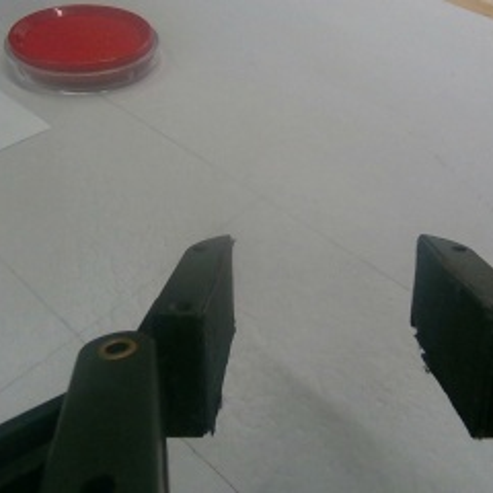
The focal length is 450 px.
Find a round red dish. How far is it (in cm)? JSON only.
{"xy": [81, 46], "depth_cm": 24.0}
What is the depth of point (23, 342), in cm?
14.0
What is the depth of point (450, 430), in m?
0.135
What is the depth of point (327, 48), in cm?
29.6
